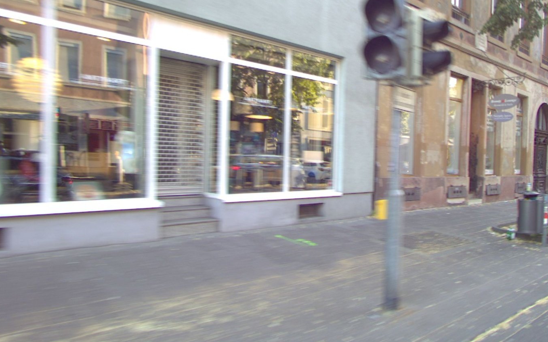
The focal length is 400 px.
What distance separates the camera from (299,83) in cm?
1040

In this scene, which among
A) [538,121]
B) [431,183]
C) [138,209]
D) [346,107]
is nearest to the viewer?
[138,209]

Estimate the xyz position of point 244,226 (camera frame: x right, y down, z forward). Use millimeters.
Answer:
(-492, 909, 6838)

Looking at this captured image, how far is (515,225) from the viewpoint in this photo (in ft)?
28.1

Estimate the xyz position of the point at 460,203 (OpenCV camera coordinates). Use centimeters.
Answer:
(549, 93, 1166)

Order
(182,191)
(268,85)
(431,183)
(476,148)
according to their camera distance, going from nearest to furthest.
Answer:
(182,191) < (431,183) < (268,85) < (476,148)

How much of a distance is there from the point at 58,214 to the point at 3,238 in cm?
64

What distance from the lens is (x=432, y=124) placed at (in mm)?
10663

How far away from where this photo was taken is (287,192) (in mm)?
7633

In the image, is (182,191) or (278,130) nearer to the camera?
(182,191)

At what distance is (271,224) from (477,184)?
879 cm

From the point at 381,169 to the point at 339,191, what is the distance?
170cm

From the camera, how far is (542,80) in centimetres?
1565

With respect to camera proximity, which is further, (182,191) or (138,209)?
(182,191)

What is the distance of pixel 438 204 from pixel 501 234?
3.41 meters

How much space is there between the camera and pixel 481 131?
12825 millimetres

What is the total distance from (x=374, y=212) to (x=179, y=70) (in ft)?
16.9

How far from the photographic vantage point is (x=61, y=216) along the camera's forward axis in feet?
16.9

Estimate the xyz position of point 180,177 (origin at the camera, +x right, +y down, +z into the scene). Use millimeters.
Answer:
(-1806, 117, 7826)

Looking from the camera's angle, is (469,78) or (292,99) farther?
(469,78)

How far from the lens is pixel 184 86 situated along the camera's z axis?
22.3 feet

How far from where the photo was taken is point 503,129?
531 inches

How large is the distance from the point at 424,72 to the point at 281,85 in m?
7.51
